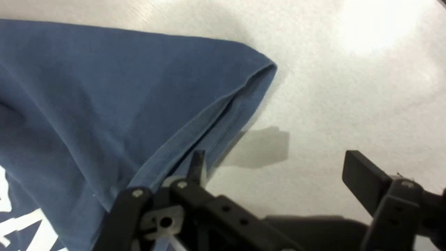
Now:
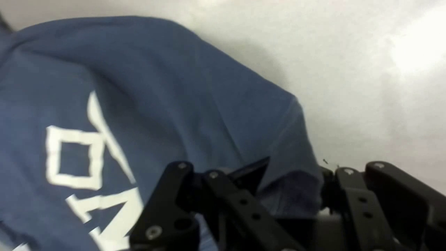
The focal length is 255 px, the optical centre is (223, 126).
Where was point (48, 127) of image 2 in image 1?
out of view
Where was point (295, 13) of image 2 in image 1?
[186, 13]
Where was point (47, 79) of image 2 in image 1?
out of view
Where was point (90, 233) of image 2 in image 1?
out of view
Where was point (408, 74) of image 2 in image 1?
[301, 70]
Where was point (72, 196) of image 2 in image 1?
out of view
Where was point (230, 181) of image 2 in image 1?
on the gripper
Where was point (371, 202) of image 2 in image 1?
on the gripper
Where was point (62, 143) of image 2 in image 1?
out of view
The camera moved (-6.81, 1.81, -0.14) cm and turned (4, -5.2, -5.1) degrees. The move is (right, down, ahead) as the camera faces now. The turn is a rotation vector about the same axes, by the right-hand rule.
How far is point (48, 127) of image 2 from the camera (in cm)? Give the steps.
Same point in image 1: out of view, so can't triangulate
Estimated depth ≈ 31.4 cm
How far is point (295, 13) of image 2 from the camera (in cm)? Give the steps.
Same point in image 1: (186, 13)
Lens distortion: small
Without the rotation = (186, 13) rotated by (-4, 5.2, 5.1) degrees = (219, 33)
Parallax in x = 219 - 295 = -76 px
Pixels from centre = 219 - 223 = -4 px
Depth = (focal length · move right - pixels from centre · move ahead) / parallax = (255 · (-6.81) - (-4) · (-0.14)) / (-76) = (-1736.55 - 0.56) / (-76) = -1737.11 / (-76) = 22.9 cm
